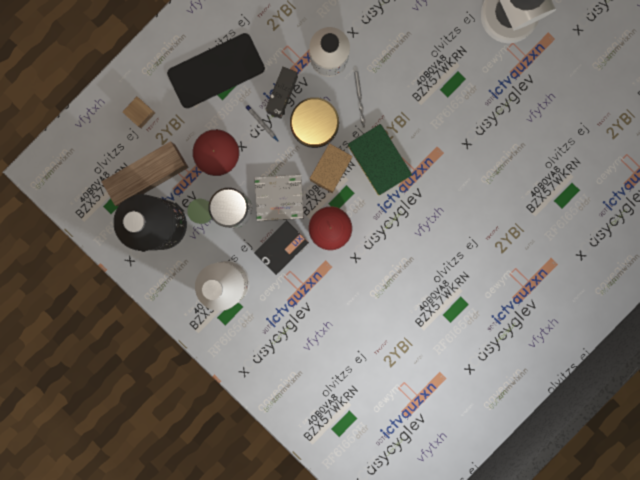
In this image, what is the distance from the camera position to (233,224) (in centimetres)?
193.1

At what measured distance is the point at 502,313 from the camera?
6.733 ft

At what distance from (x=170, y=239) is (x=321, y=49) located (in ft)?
1.291

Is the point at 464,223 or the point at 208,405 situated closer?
the point at 464,223

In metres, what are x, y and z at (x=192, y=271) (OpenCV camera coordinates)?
(-0.222, 0.055, 2.052)

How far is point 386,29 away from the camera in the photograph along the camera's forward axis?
2.053m

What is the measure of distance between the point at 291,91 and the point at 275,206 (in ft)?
0.658

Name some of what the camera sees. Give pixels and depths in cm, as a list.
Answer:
- box (281, 92): 198.6 cm
- cap (199, 211): 202.1 cm

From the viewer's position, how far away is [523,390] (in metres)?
2.052

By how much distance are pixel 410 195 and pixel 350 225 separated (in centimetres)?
12.9

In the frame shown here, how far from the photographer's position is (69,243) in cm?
296.7

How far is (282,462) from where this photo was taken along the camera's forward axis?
2967mm

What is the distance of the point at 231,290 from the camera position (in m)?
1.832

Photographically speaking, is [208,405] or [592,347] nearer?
[592,347]

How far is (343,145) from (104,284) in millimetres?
1120

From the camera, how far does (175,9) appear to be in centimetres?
205.3

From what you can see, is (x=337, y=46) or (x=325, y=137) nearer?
(x=337, y=46)

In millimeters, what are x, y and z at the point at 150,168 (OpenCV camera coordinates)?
(-286, -120, 1985)
